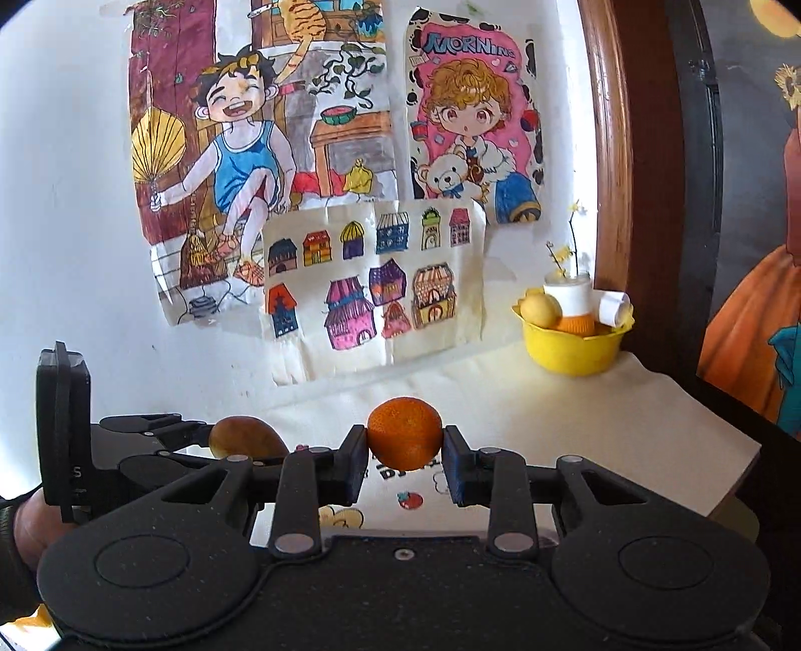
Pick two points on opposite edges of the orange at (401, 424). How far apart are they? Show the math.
Physical size ≈ 2.9 cm
Endpoints: (392, 398), (418, 469)
Size in the image = √((418 − 392)² + (469 − 398)²) = 76 px
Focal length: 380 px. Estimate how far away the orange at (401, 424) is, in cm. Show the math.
Depth = focal length × physical size ÷ size in the image = 380 × 2.9 ÷ 76 = 14.5 cm
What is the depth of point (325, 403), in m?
0.578
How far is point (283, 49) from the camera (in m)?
0.367
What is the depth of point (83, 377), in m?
0.131
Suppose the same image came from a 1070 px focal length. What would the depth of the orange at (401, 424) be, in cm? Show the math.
Depth = focal length × physical size ÷ size in the image = 1070 × 2.9 ÷ 76 = 40.8 cm
